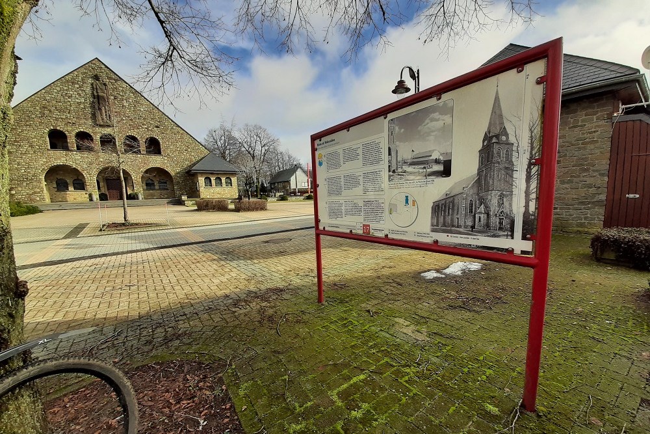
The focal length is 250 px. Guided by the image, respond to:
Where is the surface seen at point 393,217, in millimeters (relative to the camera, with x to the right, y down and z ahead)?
(666, 0, 2459)

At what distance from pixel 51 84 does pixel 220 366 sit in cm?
4030

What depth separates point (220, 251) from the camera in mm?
7371

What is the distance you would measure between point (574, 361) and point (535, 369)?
93 cm

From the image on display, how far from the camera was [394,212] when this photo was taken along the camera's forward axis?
8.02 ft

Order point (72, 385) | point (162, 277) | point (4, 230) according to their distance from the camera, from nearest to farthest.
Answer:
point (4, 230) < point (72, 385) < point (162, 277)

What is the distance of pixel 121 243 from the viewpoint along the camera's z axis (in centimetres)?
902

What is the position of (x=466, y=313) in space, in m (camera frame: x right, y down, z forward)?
(1.74, 1.19, 3.12)

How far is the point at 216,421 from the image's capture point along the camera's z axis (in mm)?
1739

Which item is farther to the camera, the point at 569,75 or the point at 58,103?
the point at 58,103

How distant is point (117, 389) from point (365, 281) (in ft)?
11.8

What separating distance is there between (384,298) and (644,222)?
26.9ft

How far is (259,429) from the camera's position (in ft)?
5.46

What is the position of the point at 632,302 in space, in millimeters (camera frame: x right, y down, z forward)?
(3944, 1102, 3252)

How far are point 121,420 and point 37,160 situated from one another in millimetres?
37903

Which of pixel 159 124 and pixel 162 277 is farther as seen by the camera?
pixel 159 124

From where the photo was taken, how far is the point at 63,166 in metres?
28.2

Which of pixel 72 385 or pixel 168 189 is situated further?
pixel 168 189

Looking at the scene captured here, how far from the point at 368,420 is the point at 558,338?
7.29 ft

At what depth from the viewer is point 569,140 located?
750 centimetres

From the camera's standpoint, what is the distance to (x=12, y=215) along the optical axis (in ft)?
66.3

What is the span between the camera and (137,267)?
5969mm

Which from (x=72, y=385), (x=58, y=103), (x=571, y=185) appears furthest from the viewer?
(x=58, y=103)
